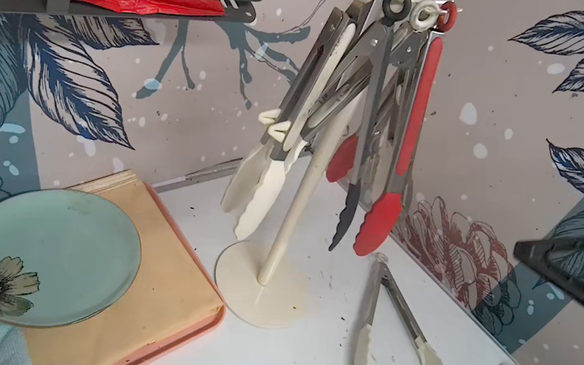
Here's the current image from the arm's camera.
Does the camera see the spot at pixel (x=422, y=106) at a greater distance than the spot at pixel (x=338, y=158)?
no

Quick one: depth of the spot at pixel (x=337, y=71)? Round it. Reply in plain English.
37 centimeters, roughly.

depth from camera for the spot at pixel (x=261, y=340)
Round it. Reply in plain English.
I'd estimate 53 centimeters.

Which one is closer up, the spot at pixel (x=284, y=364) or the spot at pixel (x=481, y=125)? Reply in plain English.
Going with the spot at pixel (x=284, y=364).

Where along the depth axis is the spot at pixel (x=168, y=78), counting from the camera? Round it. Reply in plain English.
About 63 centimeters from the camera.

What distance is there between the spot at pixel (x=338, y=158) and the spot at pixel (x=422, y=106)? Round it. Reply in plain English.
Estimated: 11 centimeters.

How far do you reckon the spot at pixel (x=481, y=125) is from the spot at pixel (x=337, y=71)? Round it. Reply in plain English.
Roughly 44 centimeters.

